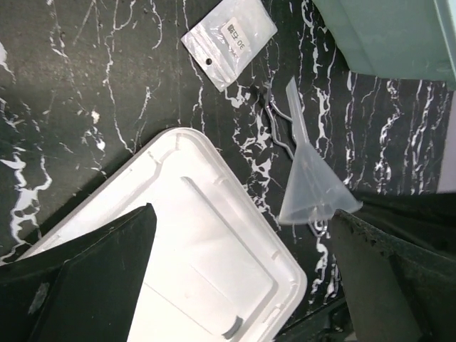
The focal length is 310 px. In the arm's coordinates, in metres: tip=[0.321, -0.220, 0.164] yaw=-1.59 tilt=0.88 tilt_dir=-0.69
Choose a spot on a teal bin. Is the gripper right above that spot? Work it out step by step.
Teal bin: at (425, 39)
Going straight down, the gripper lands at: (144, 166)
Error right in the picture ≈ 0.223 m
Error up in the picture ≈ 0.107 m
Picture right, in the arm's axes = (cos(yaw), sin(yaw)) = (cos(-1.59), sin(-1.59)) = (-0.019, -1.000)
Picture up, in the arm's axes = (-sin(yaw), cos(yaw)) = (1.000, -0.019)
Move = error right × picture right + error up × picture up = 0.223 × (-0.019, -1.000) + 0.107 × (1.000, -0.019) = (0.103, -0.225) m
New position = tip + move = (0.321, -0.220) + (0.103, -0.225) = (0.424, -0.445) m
Distance to move = √(0.103² + (-0.225)²) = 0.247 m
Lined up (within 0.02 m)? 0.247 ≥ 0.02, so no
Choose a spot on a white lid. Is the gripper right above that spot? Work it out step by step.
White lid: at (224, 285)
Going straight down, the gripper lands at: (144, 166)
Error right in the picture ≈ 0.083 m
Error up in the picture ≈ -0.146 m
Picture right, in the arm's axes = (cos(yaw), sin(yaw)) = (cos(-1.59), sin(-1.59)) = (-0.019, -1.000)
Picture up, in the arm's axes = (-sin(yaw), cos(yaw)) = (1.000, -0.019)
Move = error right × picture right + error up × picture up = 0.083 × (-0.019, -1.000) + (-0.146) × (1.000, -0.019) = (-0.148, -0.080) m
New position = tip + move = (0.321, -0.220) + (-0.148, -0.080) = (0.173, -0.300) m
Distance to move = √((-0.148)² + (-0.080)²) = 0.168 m
Lined up (within 0.02 m)? 0.168 ≥ 0.02, so no
